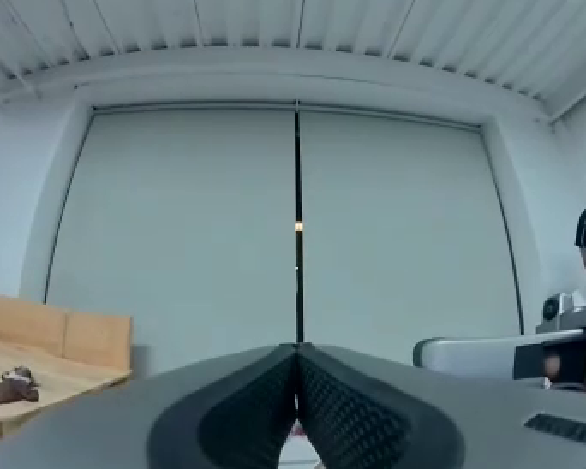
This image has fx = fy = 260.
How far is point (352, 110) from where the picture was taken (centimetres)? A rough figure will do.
The camera is 192 centimetres from point (352, 110).
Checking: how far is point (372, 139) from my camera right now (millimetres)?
1863 millimetres.
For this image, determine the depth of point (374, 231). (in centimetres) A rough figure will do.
166 centimetres, roughly.
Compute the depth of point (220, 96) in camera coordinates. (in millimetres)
Close to 1805 millimetres.
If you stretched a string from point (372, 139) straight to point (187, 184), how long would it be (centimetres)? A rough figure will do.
They're about 141 centimetres apart.
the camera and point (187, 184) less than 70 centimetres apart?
no
